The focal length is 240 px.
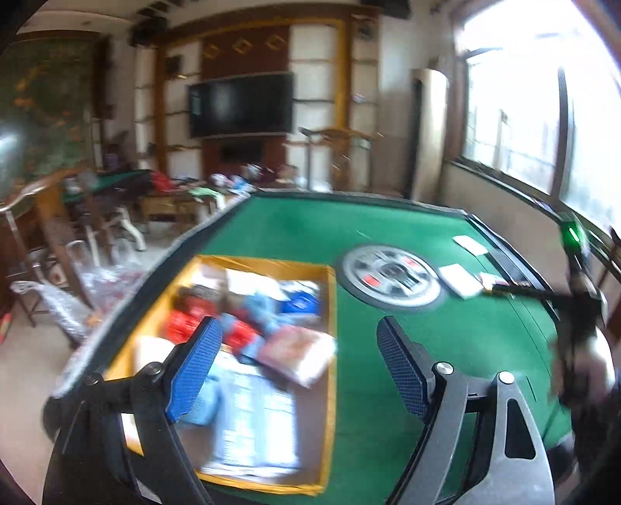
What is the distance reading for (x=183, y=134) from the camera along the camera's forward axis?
92.23 inches

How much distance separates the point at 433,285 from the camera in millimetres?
393

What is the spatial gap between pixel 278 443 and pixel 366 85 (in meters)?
2.58

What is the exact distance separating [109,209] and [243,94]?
5.543 ft

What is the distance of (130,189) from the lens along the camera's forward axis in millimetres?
1460

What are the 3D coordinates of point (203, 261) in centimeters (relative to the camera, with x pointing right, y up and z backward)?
(-15.9, -0.9, -38.0)

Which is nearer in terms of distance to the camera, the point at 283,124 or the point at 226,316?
the point at 226,316

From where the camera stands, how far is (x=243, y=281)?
12.82 inches

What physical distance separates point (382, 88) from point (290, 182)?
4.469ft

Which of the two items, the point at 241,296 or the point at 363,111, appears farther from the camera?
the point at 363,111

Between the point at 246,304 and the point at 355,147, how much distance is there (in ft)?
7.61

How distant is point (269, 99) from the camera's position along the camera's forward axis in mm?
2021

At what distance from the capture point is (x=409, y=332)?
11.90 inches

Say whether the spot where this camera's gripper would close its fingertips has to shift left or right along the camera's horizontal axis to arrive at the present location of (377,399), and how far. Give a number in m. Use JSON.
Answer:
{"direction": "right", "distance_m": 0.086}

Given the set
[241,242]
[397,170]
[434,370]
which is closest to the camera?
[434,370]

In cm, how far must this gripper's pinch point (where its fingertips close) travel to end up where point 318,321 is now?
17.0

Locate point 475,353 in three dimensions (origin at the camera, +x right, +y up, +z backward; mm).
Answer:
(253, -140, -253)

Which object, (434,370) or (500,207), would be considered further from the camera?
(500,207)

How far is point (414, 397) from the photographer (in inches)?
2.54

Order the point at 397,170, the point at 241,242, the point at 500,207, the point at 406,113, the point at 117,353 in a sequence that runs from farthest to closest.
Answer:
the point at 397,170 → the point at 406,113 → the point at 500,207 → the point at 241,242 → the point at 117,353

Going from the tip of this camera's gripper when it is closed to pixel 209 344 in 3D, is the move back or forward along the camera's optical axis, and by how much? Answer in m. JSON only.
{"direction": "back", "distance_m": 0.035}

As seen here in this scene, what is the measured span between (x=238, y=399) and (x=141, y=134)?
3309mm

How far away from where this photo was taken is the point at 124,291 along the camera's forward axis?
2.025 ft

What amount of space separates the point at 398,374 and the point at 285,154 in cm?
258.2

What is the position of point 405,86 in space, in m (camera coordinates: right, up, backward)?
(1.028, 1.642, -1.722)

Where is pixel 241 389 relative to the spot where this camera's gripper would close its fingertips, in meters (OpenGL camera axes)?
(-0.050, -0.084, -0.055)

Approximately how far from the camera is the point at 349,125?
2099 mm
